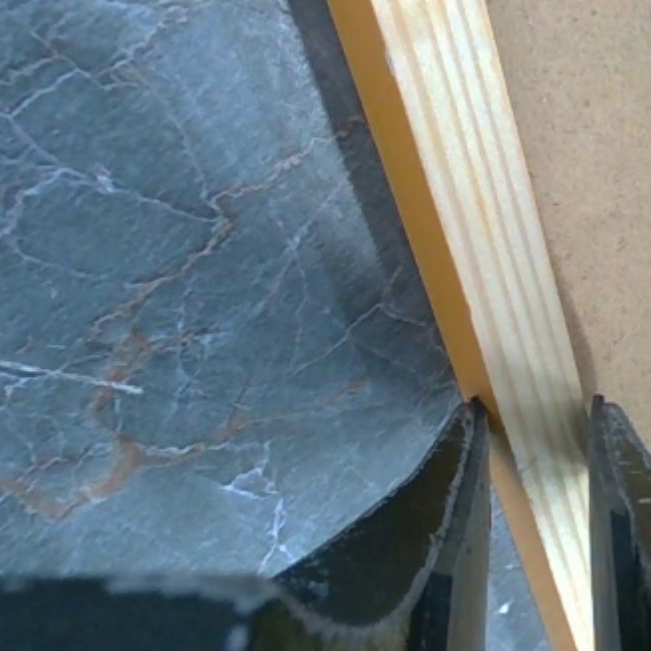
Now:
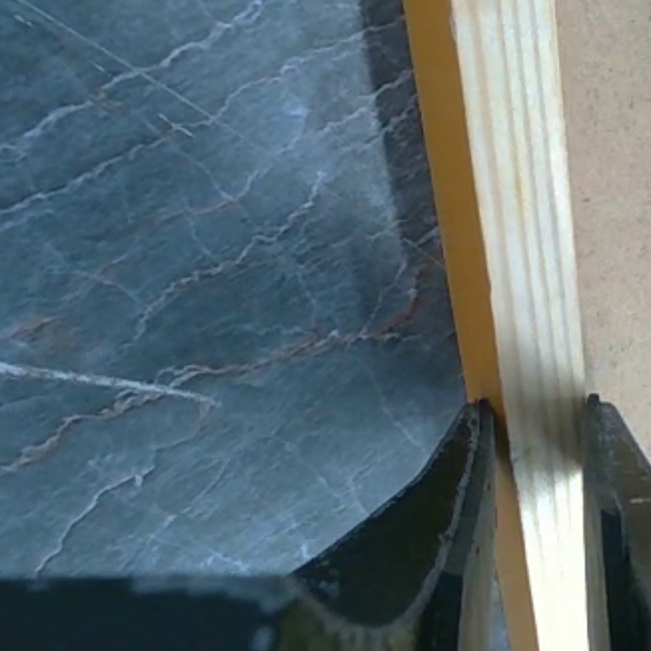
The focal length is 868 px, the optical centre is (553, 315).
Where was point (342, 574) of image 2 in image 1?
on the gripper
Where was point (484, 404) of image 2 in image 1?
on the gripper
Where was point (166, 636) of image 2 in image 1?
on the gripper
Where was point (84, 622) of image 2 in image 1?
on the gripper
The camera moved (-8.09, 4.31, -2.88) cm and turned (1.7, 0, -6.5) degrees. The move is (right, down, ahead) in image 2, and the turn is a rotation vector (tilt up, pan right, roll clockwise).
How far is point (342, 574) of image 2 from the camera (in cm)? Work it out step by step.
Same point in image 1: it moves with the camera, so can't triangulate
Estimated depth: about 7.9 cm
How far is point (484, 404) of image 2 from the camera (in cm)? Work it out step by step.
Same point in image 1: it moves with the camera, so can't triangulate
Estimated depth: about 14.2 cm
